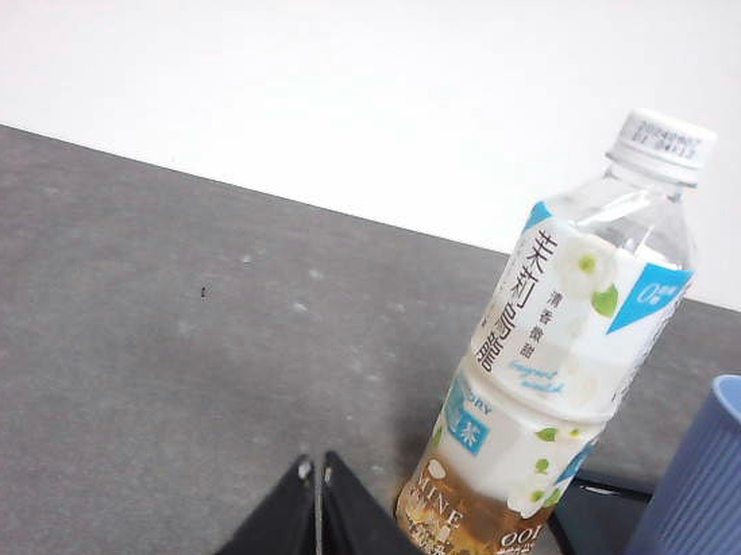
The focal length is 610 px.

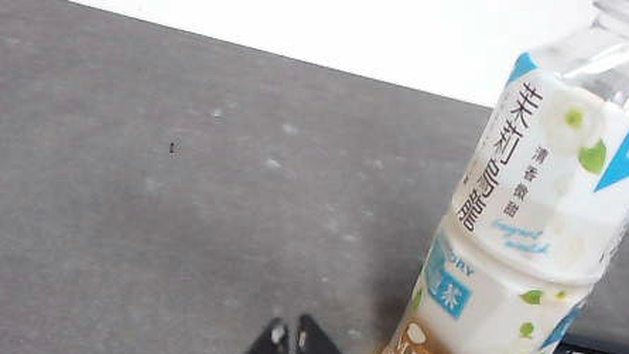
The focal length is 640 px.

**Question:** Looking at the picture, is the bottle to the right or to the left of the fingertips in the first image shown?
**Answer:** right

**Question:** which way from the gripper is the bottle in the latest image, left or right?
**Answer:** right

